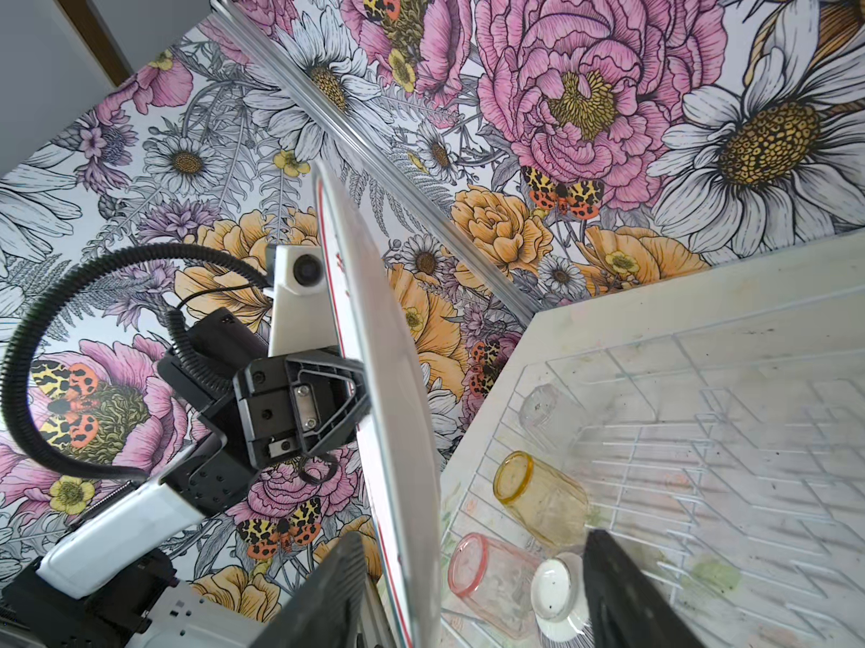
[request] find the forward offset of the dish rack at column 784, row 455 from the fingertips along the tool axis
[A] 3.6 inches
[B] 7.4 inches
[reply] [B] 7.4 inches
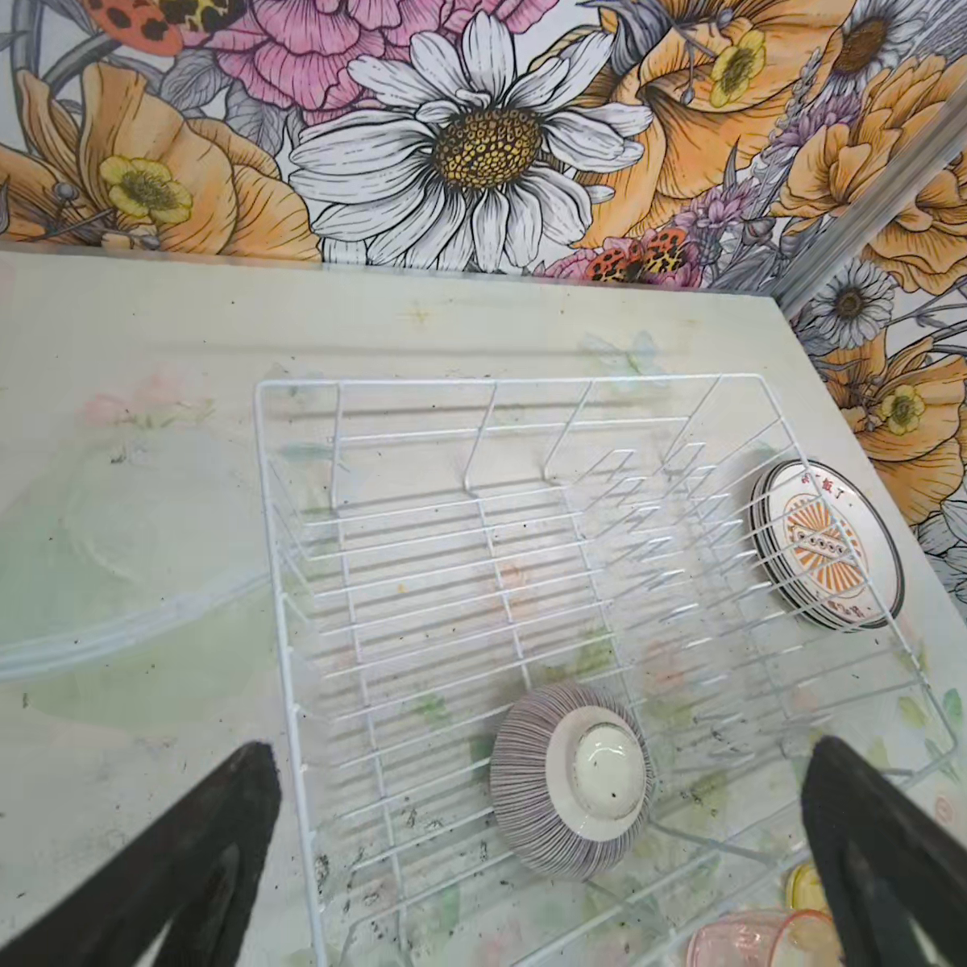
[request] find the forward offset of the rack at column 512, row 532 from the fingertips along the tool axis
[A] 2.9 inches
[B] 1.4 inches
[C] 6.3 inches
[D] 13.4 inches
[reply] [D] 13.4 inches
